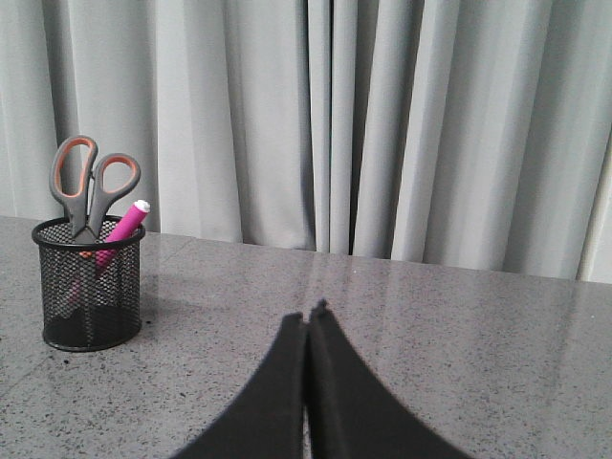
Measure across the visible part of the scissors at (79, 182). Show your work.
True span ~ 6.5 cm
Endpoints: (53, 163), (110, 205)
Apparent span = sqrt((110 - 53)**2 + (205 - 163)**2) = 71 px
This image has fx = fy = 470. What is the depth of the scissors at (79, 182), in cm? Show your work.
Depth = focal length * true span / apparent span = 470 * 6.5 / 71 = 43.0 cm
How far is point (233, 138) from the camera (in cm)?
70.9
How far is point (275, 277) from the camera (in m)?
0.59
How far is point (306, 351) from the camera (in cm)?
9.2
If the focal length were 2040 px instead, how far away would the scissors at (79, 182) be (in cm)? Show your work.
Depth = focal length * true span / apparent span = 2040 * 6.5 / 71 = 186.8 cm
